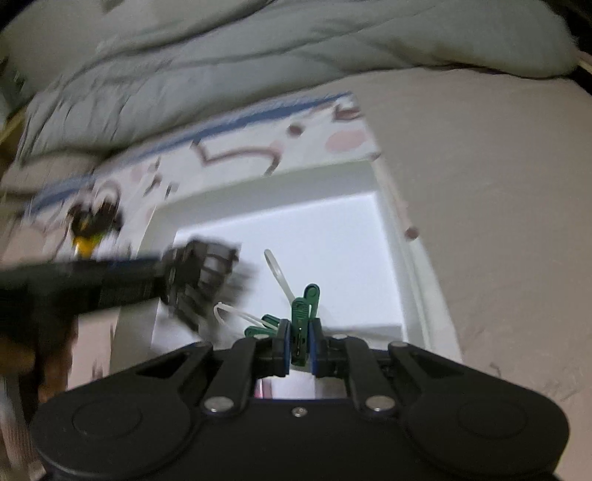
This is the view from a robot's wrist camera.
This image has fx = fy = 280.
The real-world distance between point (157,430) and the green clothes peg seen at (304,318) is approximately 9.0 cm.
The real-world distance between point (88,380) and point (350,105) is approximately 55.0 cm.
The real-world distance between point (91,220) and point (151,243) is approximately 16.2 cm.
The real-world distance between point (75,365) and point (98,168) is approximately 60.0 cm.
Of the two, point (98,168) and the green clothes peg seen at (304,318), the farther is point (98,168).
